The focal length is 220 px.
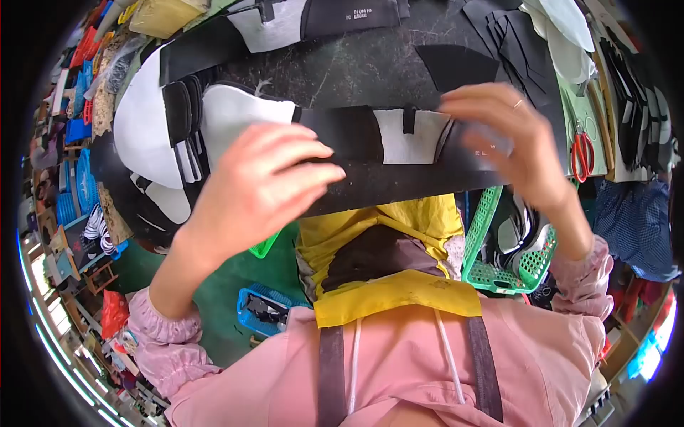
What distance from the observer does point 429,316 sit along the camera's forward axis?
22.1 cm

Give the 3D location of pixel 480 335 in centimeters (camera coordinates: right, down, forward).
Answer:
(13.3, 12.3, 17.5)

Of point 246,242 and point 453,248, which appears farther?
point 453,248

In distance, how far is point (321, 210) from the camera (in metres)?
0.267

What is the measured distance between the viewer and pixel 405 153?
0.234 metres

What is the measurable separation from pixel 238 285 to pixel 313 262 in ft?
4.073

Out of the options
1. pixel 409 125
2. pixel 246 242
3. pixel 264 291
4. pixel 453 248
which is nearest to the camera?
pixel 246 242

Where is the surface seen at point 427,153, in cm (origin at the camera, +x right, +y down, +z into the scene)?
(8.3, -7.2, 22.9)

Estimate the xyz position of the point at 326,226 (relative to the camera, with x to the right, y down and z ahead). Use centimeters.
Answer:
(-4.5, 1.5, 36.6)

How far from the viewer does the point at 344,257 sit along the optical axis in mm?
387

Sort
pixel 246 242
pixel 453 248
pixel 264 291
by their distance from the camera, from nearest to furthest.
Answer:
1. pixel 246 242
2. pixel 453 248
3. pixel 264 291

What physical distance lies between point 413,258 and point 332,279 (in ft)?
0.491

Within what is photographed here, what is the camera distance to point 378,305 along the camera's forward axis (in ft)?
0.680

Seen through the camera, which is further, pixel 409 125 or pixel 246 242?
pixel 409 125

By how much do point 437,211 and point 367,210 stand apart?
121 mm

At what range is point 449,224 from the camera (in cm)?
37.3

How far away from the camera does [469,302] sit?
0.215m

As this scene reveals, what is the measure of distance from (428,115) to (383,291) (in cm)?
20.0

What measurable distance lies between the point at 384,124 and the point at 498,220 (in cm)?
49.3

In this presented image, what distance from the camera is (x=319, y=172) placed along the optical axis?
0.566 ft

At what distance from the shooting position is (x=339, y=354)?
172 millimetres

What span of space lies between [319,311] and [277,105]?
22.5 cm
